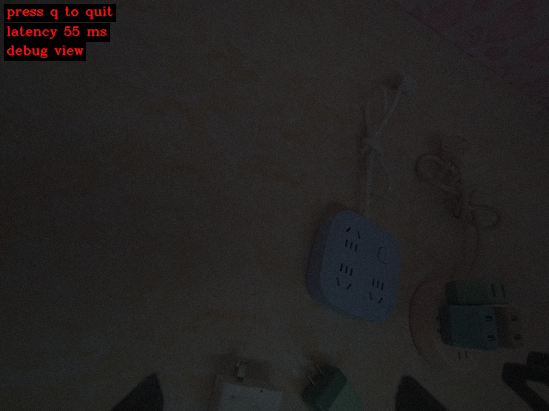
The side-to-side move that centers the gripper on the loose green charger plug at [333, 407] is 5.3 centimetres to the right.
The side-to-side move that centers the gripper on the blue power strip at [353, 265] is 8.2 centimetres to the right.
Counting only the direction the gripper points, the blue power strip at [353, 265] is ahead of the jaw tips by 17.2 centimetres.
